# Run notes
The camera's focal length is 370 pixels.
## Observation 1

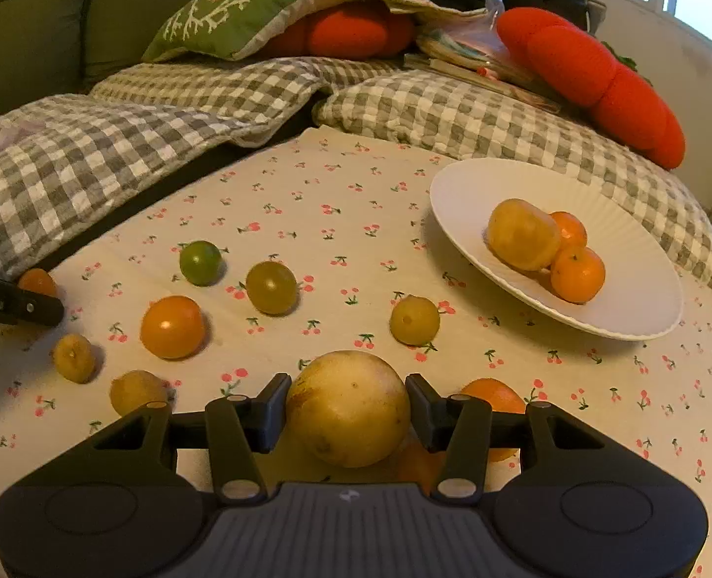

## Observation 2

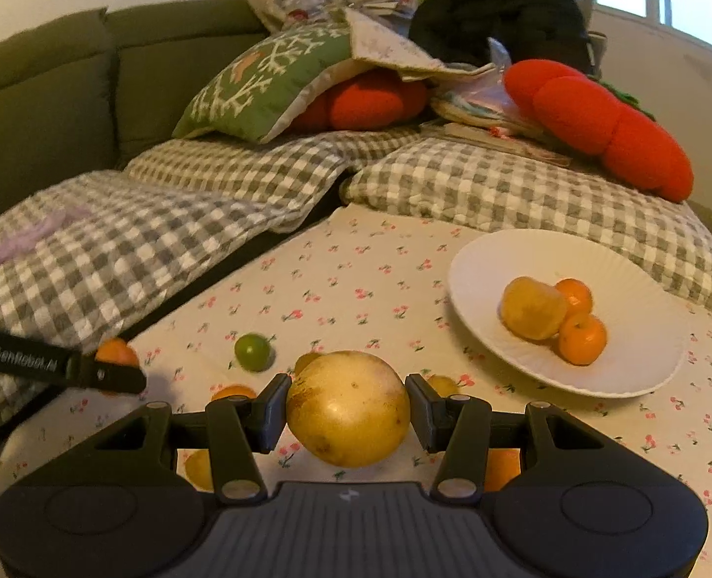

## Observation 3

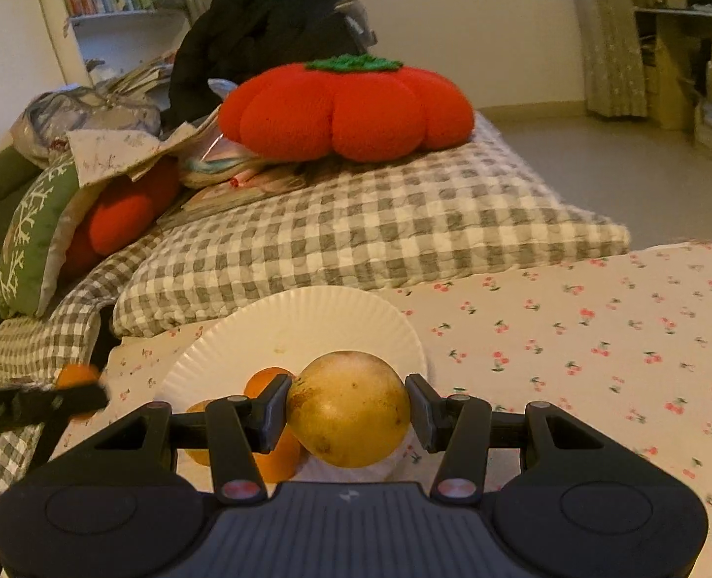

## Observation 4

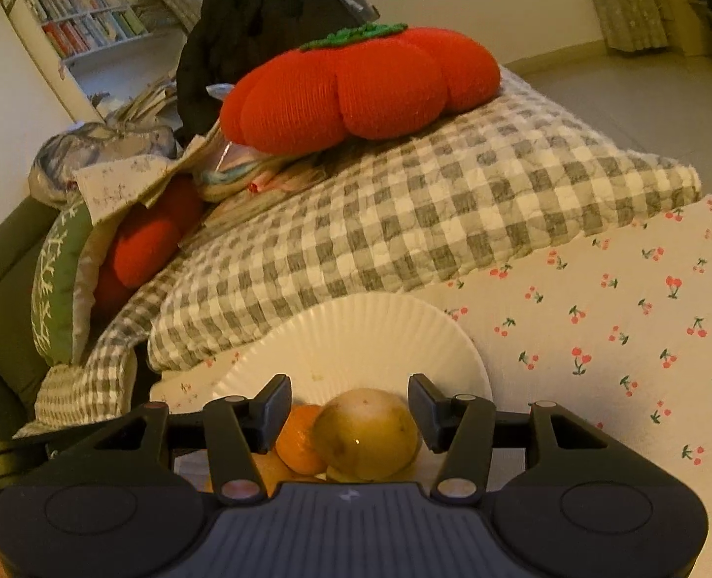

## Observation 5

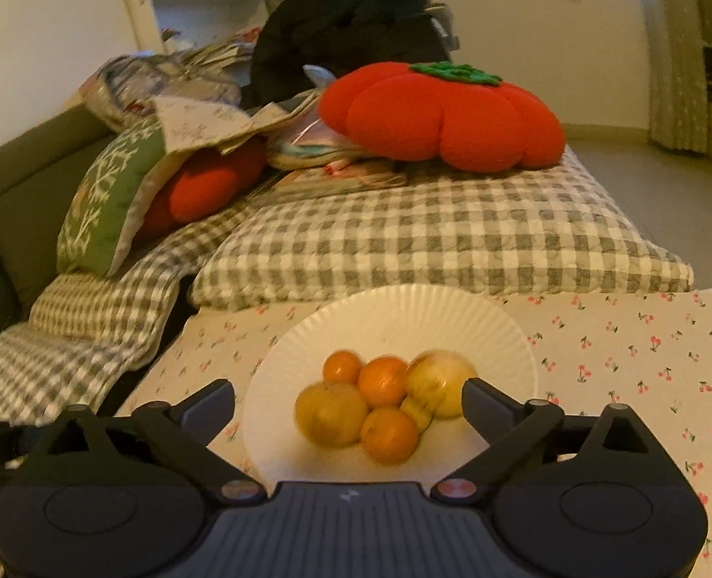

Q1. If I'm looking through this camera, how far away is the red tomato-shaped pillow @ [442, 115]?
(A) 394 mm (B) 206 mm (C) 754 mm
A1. (A)

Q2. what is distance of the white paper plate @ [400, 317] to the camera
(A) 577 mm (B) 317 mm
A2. (B)

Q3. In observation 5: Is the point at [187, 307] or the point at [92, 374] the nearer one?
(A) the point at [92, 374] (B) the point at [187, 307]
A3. (A)

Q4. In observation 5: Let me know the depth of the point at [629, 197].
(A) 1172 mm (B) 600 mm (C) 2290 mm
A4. (A)

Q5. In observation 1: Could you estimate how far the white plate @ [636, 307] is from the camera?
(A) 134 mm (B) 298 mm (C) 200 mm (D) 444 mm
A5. (C)

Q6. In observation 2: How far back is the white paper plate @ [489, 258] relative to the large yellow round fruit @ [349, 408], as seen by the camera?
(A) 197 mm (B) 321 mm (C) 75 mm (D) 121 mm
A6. (A)

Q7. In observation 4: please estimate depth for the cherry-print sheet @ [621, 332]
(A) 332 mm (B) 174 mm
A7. (B)

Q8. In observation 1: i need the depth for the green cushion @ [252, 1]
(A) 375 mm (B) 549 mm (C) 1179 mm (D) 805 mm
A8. (A)

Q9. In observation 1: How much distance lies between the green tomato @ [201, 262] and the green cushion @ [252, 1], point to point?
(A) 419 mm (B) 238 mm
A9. (A)

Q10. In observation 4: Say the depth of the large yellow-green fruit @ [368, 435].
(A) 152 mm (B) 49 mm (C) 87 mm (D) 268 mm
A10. (A)

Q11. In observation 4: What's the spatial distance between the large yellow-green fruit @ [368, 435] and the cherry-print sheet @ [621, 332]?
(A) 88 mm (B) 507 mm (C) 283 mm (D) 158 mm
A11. (D)

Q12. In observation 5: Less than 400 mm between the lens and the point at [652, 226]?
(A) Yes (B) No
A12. (B)

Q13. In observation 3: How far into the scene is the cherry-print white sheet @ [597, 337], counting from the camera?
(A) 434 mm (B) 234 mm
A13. (B)

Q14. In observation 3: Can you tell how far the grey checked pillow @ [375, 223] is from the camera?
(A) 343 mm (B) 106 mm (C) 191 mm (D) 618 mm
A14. (A)

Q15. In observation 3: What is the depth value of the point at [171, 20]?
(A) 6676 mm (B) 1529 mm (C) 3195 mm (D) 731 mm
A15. (B)

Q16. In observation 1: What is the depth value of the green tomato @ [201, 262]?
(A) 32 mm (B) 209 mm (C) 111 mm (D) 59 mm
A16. (B)

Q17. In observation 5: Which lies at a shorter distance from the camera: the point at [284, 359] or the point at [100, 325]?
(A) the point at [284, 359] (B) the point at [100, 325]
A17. (A)

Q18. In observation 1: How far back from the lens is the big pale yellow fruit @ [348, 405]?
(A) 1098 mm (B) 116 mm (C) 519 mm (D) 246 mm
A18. (B)

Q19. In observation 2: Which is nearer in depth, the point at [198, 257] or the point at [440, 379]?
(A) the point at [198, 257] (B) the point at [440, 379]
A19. (B)

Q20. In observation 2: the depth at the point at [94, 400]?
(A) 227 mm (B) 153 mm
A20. (A)

